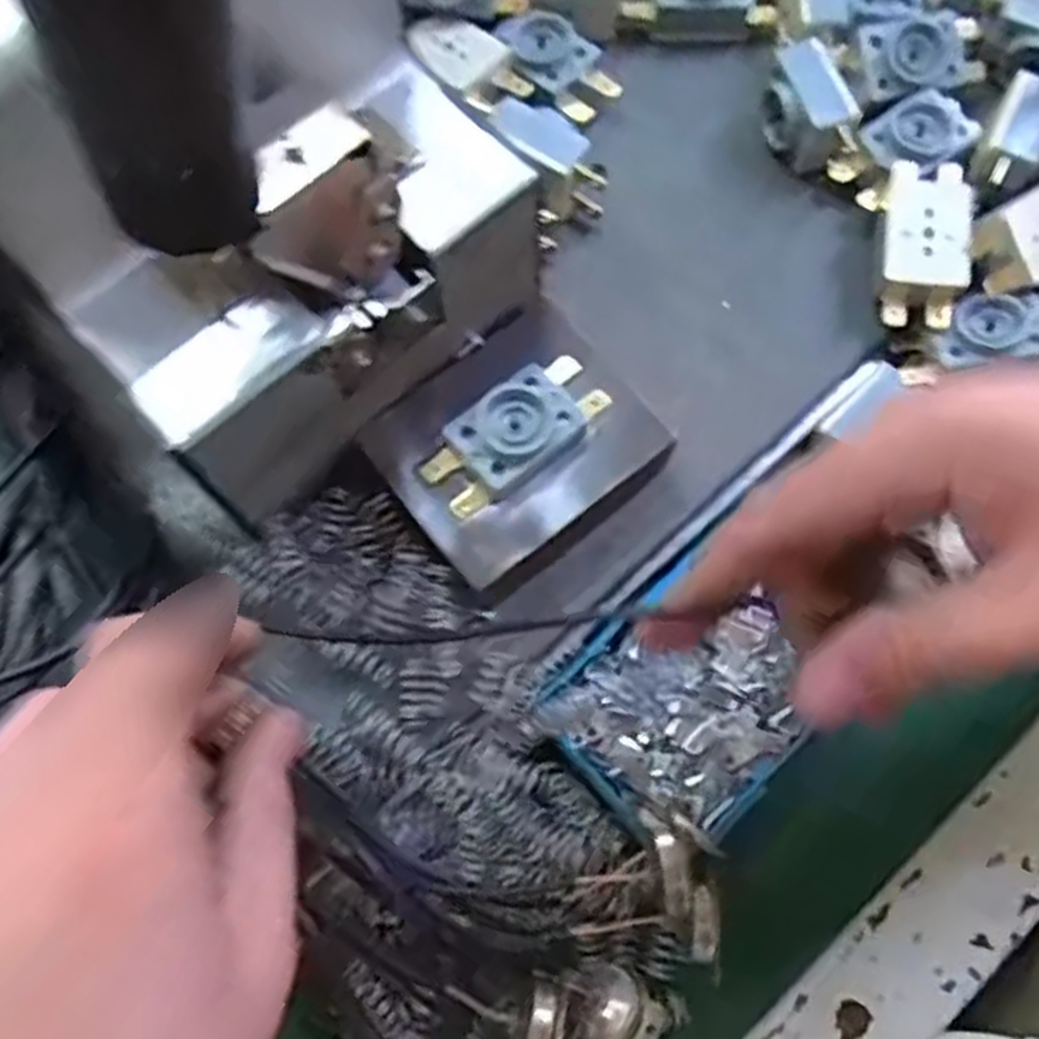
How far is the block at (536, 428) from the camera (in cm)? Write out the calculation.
Edge pixels: (414, 520), (611, 372)
Real size ≈ 8.1 cm
Size in pixels = √((611 - 414)² + (520 - 372)²) = 246 px
Focal length ≈ 960 px
Depth = focal length × real size / size in pixels = 960 × 8.1 / 246 = 31.6 cm
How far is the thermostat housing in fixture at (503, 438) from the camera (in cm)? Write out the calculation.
Edge pixels: (427, 485), (580, 362)
Real size ≈ 6.1 cm
Size in pixels = √((580 - 427)² + (485 - 362)²) = 196 px
Depth = focal length × real size / size in pixels = 960 × 6.1 / 196 = 29.9 cm
